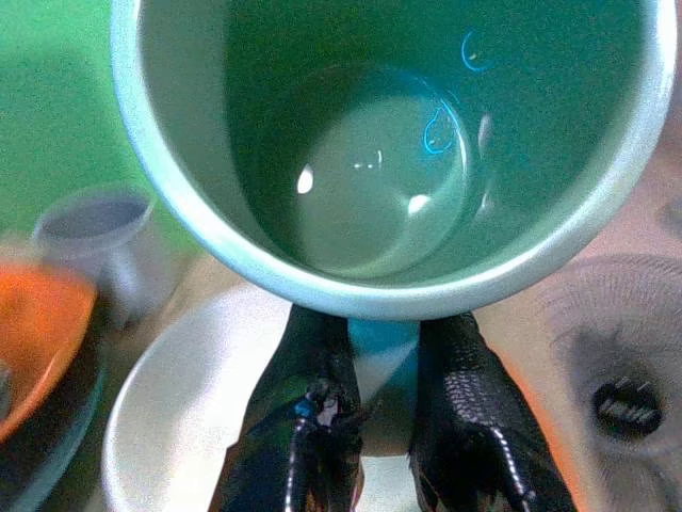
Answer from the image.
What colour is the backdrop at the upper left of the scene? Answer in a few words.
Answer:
Bright green.
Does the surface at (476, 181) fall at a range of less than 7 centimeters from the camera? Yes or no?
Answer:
no
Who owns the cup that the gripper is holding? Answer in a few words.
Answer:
Can't tell from the photo.
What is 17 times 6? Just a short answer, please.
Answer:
It's 102.
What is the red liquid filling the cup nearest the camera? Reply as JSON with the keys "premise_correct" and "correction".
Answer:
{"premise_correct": false, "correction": "There is no red liquid in the nearest cup; its inside looks green."}
